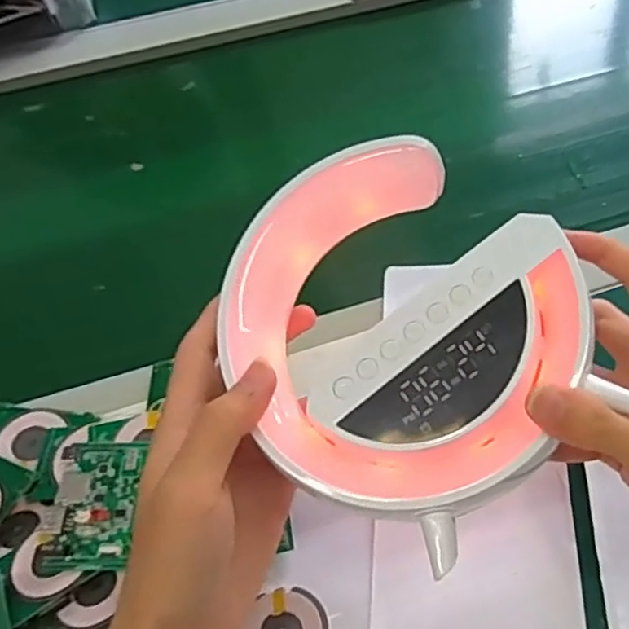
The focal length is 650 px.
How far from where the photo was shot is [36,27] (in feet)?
1.99

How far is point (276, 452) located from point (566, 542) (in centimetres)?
15.8

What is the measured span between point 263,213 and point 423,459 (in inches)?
4.68

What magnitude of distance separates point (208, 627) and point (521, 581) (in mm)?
145

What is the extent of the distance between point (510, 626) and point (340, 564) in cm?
8.8

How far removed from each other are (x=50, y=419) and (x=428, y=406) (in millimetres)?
246

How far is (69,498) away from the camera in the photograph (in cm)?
36.3

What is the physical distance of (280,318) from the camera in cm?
30.1

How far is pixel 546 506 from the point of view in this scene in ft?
1.03

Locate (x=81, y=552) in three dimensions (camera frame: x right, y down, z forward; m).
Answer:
(-0.104, 0.116, 0.349)

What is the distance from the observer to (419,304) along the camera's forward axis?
9.97 inches

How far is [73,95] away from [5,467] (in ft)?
1.35

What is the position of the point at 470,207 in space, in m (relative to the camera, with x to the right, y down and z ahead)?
(0.113, -0.074, 0.449)

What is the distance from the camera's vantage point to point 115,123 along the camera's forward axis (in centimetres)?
71.5

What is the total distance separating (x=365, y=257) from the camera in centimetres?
43.9

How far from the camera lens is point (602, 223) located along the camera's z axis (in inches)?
16.51

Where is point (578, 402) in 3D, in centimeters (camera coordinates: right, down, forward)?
(9.5, 3.2, 21.8)

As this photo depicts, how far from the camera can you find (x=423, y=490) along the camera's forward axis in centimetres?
25.6
